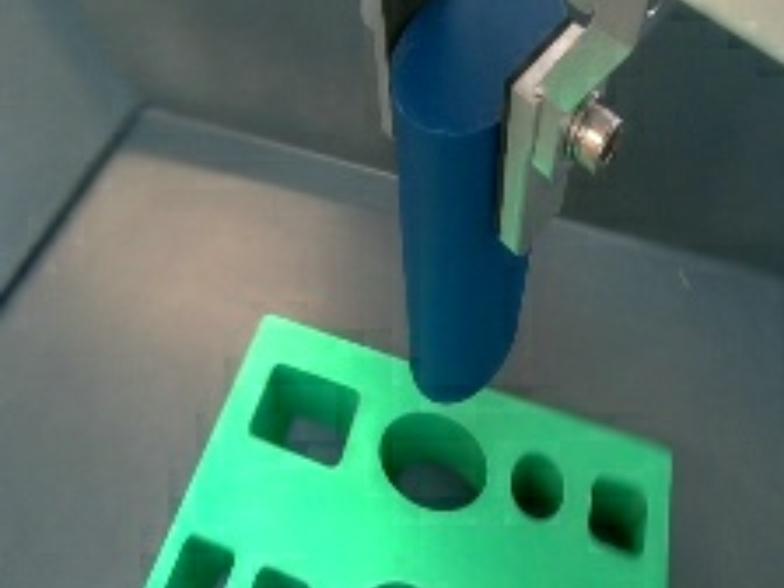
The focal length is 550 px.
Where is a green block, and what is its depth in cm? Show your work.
Pixel: (558, 551)
Edge pixels: (176, 519), (666, 519)
Size in the image = 666 - 176 = 490 px
True size ≈ 23.6 cm
Distance = focal length · true size / size in the image = 550 · 23.6 / 490 = 26.5 cm
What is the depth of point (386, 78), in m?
0.137
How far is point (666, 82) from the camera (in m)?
0.344
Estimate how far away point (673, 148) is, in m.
0.363
